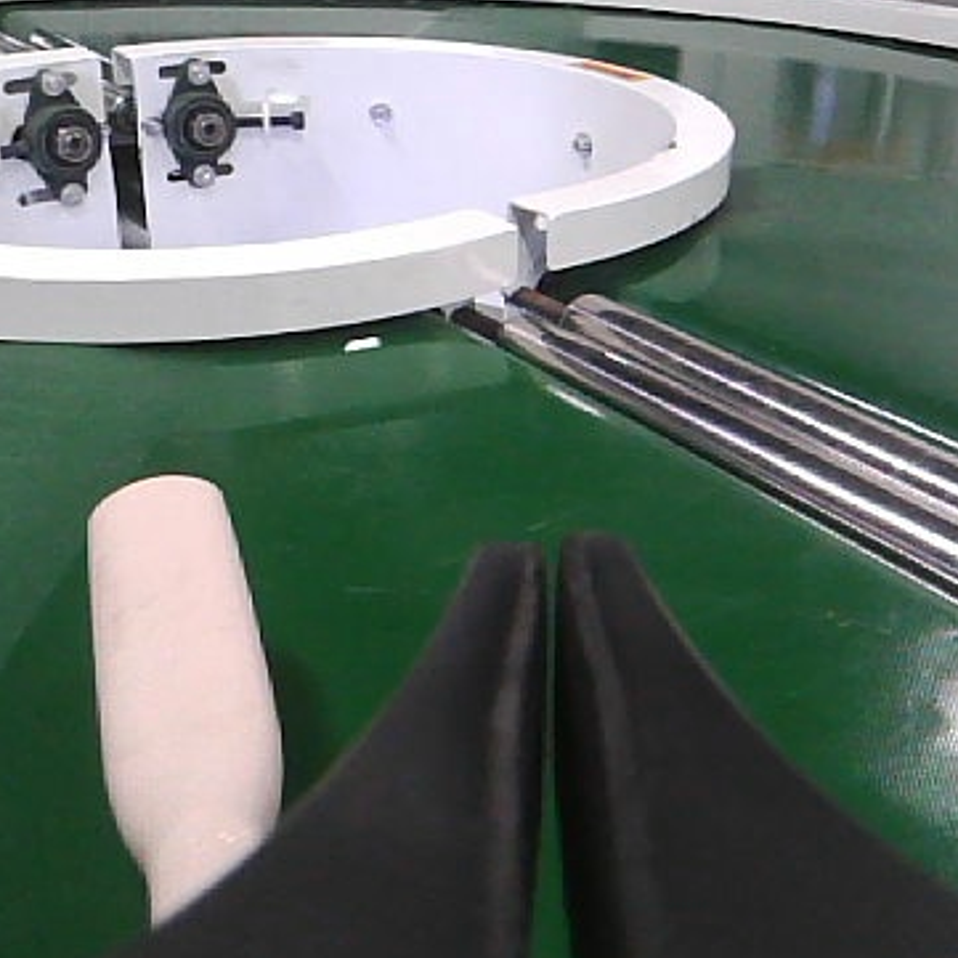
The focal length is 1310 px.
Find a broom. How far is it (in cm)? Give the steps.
Location: (184, 683)
Edge pixels: (99, 709), (269, 679)
Size in the image = √((269 - 99)² + (709 - 679)²) = 173 px
Real size ≈ 3.9 cm
Depth = focal length × real size / size in the image = 1310 × 3.9 / 173 = 29.5 cm
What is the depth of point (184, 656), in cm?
30.9
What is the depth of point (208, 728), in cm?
28.5
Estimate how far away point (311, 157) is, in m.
1.160
